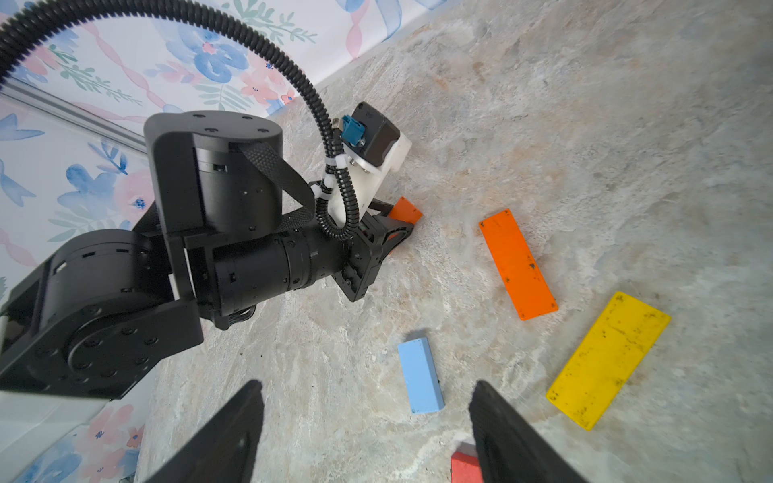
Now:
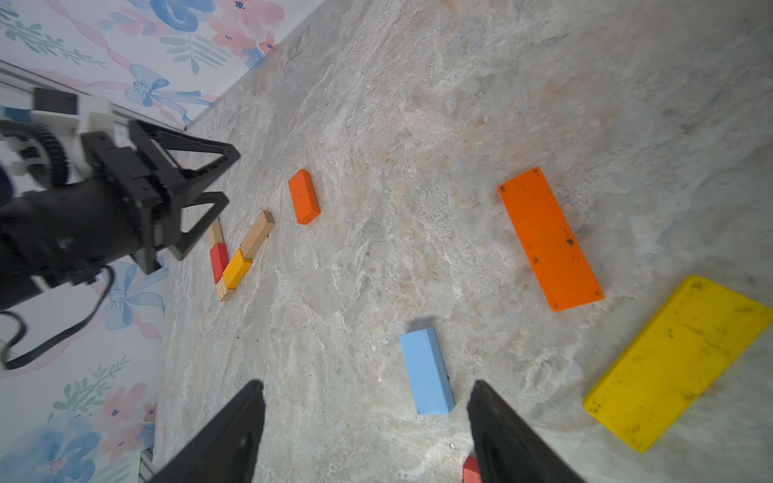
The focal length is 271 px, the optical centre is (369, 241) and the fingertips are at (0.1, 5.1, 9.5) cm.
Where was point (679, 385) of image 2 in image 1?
[611, 373]
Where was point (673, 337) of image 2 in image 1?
[605, 337]
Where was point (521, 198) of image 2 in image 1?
[496, 232]
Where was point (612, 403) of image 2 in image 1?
[566, 391]
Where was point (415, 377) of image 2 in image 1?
[410, 382]
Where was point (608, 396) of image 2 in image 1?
[563, 386]
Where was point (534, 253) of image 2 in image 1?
[506, 274]
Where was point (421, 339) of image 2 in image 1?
[416, 347]
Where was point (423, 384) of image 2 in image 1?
[417, 388]
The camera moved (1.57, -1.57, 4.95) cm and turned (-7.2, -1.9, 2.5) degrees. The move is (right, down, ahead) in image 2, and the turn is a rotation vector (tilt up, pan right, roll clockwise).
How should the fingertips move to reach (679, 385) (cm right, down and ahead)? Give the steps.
Match in image 1: (611, 373)
Lens distortion: small
With the camera's turn undone = (611, 373) rotated by (7.2, 1.9, -2.5) degrees = (620, 326)
Shift in x = 620 - 679 = -59 px
Pixels from centre = 620 - 369 = 251 px
Depth = (focal length · move right - pixels from centre · move ahead) / shift = (271 · 1.57 - 251 · 4.95) / (-59) = (425.47 - 1242.45) / (-59) = -816.98 / (-59) = 13.8 cm
Right of the camera ≈ 15.9 cm
Down from the camera ≈ 6.9 cm
From the fingertips = (right, down, depth) - fingertips = (15.9, 6.9, 13.8) - (0.1, 5.1, 9.5) = (15.8, 1.8, 4.3) cm
Between the fingers? no
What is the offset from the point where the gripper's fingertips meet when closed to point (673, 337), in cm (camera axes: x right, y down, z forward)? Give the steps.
Match in image 1: (605, 337)
Lens distortion: small
With the camera's turn undone = (605, 337) rotated by (7.2, 1.9, -2.5) degrees = (616, 292)
Shift in x = 616 - 673 = -57 px
Pixels from centre = 616 - 369 = 247 px
Depth = (focal length · move right - pixels from centre · move ahead) / shift = (271 · 1.57 - 247 · 4.95) / (-57) = (425.47 - 1222.65) / (-57) = -797.18 / (-57) = 14.0 cm
Right of the camera ≈ 15.8 cm
Down from the camera ≈ 4.6 cm
From the fingertips = (right, down, depth) - fingertips = (15.8, 4.6, 14.0) - (0.1, 5.1, 9.5) = (15.7, -0.5, 4.5) cm
Between the fingers? no
